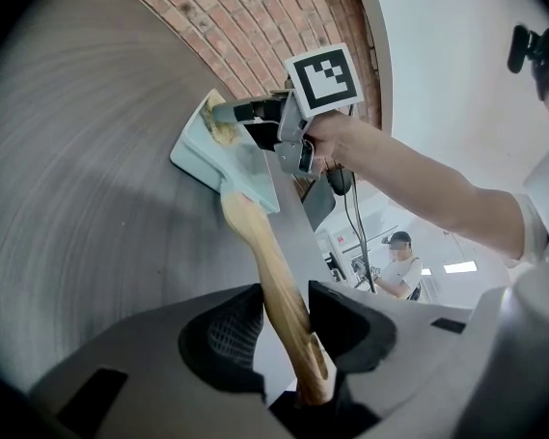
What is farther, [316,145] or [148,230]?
[316,145]

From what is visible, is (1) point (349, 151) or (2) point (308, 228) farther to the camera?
(2) point (308, 228)

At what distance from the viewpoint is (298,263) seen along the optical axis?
0.312 metres

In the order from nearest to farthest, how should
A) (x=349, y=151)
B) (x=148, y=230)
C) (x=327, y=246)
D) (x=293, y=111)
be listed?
(x=148, y=230) → (x=293, y=111) → (x=349, y=151) → (x=327, y=246)

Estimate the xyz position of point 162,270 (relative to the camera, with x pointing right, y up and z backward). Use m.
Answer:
(-0.070, -0.033, -0.078)

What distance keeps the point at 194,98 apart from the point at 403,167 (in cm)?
34.4

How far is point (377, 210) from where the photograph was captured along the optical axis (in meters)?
1.423

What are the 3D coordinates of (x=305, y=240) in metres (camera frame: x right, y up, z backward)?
(0.096, -0.067, -0.445)

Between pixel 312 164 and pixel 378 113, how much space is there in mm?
915

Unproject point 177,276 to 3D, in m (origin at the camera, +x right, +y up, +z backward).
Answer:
(-0.065, -0.038, -0.085)

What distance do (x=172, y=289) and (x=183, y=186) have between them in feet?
0.289

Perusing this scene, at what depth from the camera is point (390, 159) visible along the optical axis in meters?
0.139

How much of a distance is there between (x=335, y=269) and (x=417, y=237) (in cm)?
250.8

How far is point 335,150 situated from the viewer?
0.170m

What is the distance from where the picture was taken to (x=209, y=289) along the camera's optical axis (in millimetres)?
102

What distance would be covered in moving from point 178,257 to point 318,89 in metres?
0.190

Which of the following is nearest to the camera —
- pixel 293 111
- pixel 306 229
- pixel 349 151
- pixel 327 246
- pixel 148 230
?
pixel 148 230

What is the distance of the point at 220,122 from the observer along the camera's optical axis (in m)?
0.184

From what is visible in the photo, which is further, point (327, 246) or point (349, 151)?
point (327, 246)

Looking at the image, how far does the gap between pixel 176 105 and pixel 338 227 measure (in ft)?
5.165

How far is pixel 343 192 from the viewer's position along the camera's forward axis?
111.8 centimetres

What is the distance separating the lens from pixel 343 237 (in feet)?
5.568

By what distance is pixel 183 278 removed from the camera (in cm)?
8.8
